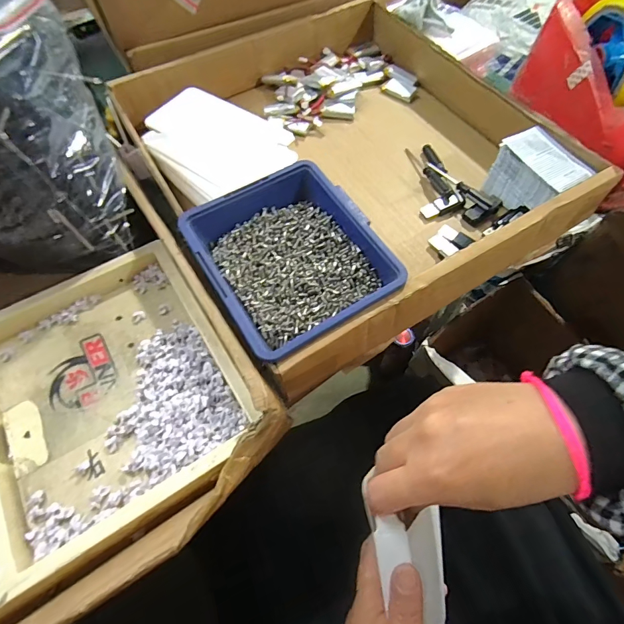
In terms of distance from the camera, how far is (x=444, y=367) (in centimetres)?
67.8

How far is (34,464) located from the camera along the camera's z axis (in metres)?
0.266

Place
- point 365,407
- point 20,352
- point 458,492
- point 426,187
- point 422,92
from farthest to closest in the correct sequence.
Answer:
1. point 365,407
2. point 422,92
3. point 426,187
4. point 20,352
5. point 458,492

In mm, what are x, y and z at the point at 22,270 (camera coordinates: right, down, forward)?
(-253, -36, 344)

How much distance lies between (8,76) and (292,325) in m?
0.237

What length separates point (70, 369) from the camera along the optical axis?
0.980 feet

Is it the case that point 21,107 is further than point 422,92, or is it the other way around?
point 422,92

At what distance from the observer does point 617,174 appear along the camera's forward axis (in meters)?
0.313

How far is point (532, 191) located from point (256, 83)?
1.126ft

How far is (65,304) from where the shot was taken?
31.9 centimetres

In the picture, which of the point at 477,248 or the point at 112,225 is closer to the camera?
the point at 477,248

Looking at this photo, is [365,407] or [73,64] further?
[365,407]

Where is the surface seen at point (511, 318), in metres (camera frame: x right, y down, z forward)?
(0.521, 0.017, 0.965)

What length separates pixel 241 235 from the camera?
0.313 meters

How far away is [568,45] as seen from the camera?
1.153 feet

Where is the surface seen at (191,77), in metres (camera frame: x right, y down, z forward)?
(-0.135, -0.265, 0.436)

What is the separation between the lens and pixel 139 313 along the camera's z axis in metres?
0.317

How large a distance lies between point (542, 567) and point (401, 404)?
72.0cm

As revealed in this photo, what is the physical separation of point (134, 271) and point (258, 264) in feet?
0.375

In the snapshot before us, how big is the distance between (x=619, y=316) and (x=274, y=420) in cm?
77.4

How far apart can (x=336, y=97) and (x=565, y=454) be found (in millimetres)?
421

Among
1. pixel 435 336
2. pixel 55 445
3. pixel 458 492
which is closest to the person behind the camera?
pixel 458 492

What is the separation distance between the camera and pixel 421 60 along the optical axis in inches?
17.51
